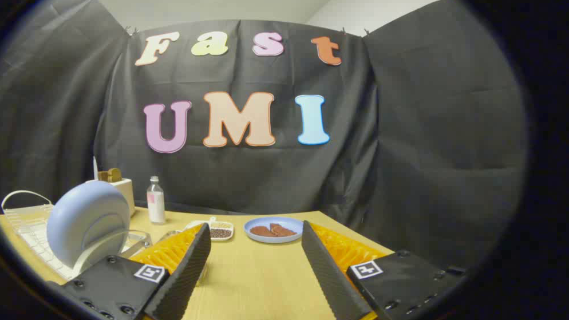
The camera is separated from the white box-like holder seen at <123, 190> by 464 millimetres.
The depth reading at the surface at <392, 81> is 832 millimetres.
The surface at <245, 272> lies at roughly 332 millimetres from the camera.
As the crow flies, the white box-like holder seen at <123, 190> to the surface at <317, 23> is 2352 millimetres.
